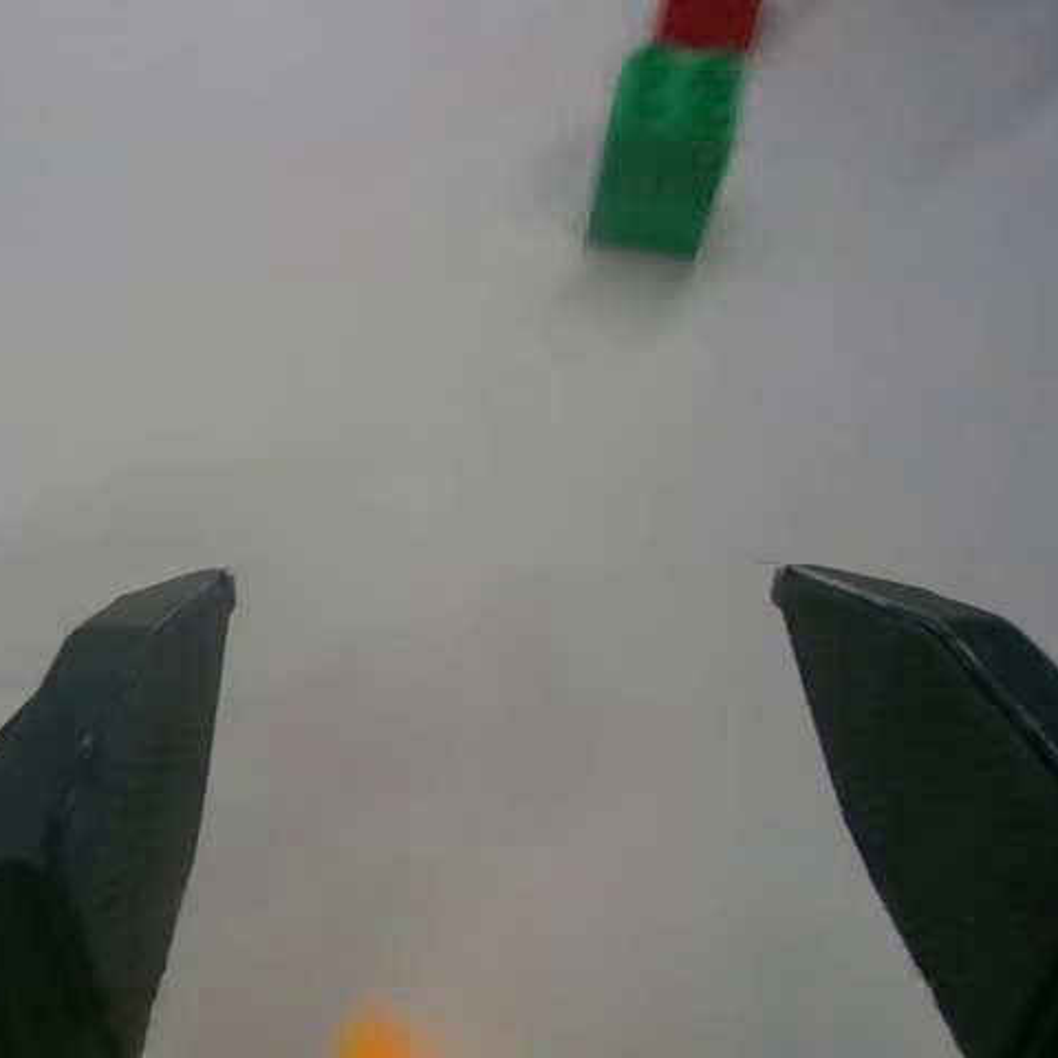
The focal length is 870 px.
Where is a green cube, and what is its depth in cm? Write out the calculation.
Location: (677, 98)
Endpoints: (606, 136), (725, 160)
Apparent span = sqrt((725 - 606)^2 + (160 - 136)^2) = 121 px
Physical span ≈ 3.0 cm
Depth = focal length * physical span / apparent span = 870 * 3.0 / 121 = 21.6 cm
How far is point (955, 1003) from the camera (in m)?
0.068
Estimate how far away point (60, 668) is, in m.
0.070
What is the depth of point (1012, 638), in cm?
7.1
